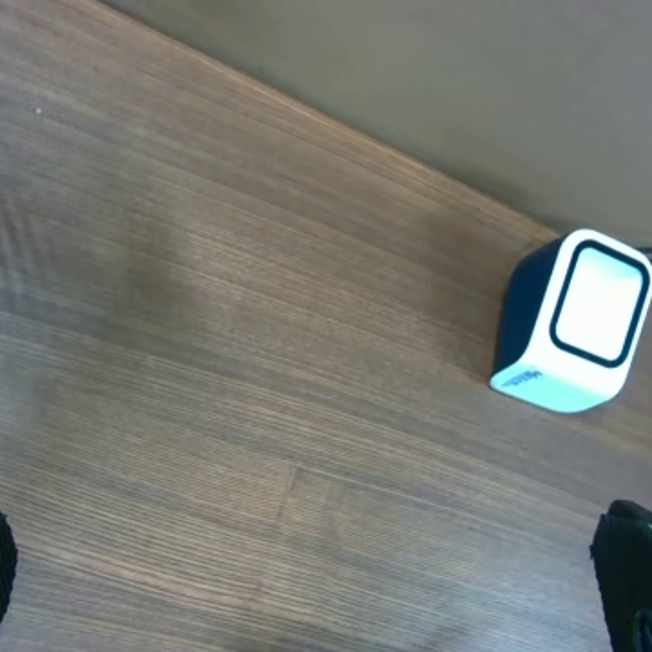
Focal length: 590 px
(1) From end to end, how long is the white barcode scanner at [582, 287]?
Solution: roughly 0.14 m
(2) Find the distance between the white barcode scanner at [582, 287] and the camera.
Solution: roughly 0.43 m
